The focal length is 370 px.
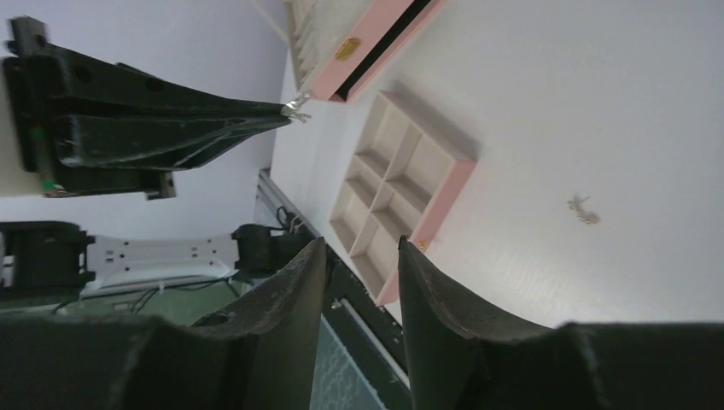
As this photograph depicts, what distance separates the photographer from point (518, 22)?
331 millimetres

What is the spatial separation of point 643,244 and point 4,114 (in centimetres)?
36.7

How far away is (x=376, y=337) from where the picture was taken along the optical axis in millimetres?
520

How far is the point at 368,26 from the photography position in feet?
1.36

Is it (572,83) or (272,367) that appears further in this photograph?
(572,83)

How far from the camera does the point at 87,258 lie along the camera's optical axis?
45.3 cm

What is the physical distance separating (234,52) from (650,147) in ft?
2.47

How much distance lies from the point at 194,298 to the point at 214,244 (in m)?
0.32

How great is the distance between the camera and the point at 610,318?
27.3cm

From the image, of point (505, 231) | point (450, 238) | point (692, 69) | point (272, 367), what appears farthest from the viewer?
point (450, 238)

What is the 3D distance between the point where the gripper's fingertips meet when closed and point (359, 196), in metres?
0.36

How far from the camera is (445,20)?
0.40m

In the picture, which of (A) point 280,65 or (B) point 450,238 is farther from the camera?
(A) point 280,65

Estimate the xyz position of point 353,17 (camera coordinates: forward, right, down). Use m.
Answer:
(0.417, -0.014, -0.214)

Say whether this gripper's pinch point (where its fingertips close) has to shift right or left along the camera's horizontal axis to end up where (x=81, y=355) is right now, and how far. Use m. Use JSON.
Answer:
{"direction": "left", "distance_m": 0.022}

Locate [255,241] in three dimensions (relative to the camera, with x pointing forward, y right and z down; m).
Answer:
(0.611, -0.182, 0.060)

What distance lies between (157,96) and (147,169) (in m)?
0.05

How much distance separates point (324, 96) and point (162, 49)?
39.1 centimetres

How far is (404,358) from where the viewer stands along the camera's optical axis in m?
0.47

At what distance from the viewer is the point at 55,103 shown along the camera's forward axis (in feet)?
0.52

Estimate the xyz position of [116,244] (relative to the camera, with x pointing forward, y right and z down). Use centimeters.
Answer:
(47.9, -32.6, 5.2)

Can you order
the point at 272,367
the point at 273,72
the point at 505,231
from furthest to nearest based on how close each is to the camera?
1. the point at 273,72
2. the point at 505,231
3. the point at 272,367

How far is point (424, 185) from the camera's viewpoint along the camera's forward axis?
429 millimetres

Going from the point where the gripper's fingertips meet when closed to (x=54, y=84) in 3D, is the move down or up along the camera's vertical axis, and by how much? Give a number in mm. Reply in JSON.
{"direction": "up", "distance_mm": 69}

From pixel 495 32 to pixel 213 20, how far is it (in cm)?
59.7

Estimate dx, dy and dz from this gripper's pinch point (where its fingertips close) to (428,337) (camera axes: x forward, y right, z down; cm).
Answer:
(-6.7, 1.6, 1.3)

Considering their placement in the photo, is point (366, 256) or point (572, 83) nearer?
point (572, 83)
